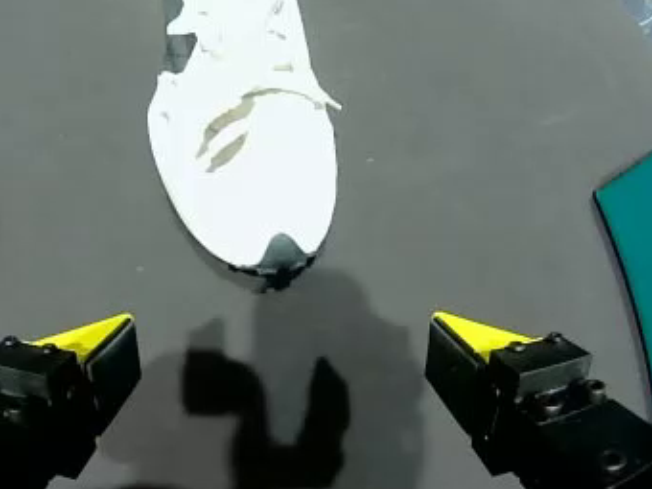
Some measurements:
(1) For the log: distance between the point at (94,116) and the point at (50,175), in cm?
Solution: approx. 5.5 centimetres
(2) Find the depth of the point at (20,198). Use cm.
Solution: approx. 22.0 centimetres
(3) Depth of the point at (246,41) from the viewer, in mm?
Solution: approx. 175 millimetres
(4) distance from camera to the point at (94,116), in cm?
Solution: approx. 24.7 centimetres
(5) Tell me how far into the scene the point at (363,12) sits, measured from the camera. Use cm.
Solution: approx. 31.6 centimetres
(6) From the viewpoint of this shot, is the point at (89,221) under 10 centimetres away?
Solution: no
